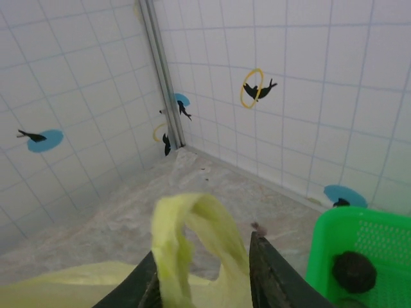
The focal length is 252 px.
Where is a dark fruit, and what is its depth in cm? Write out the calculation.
Pixel: (350, 270)
Endpoints: (340, 286), (368, 259)
Size in pixels = √((368 − 340)² + (286 − 259)²) = 39 px
Actual size ≈ 6.0 cm
Distance = focal length × actual size / size in pixels = 252 × 6.0 / 39 = 38.8 cm
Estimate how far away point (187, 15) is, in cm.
61.6
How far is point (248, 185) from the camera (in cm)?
66.4
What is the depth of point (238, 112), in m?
0.66
